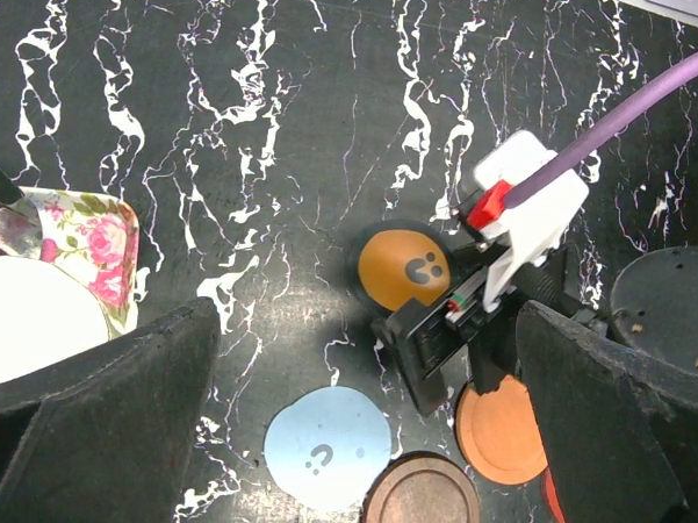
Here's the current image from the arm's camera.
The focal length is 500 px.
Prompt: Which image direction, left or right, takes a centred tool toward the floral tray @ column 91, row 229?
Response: left

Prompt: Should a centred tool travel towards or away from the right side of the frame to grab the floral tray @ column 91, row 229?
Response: away from

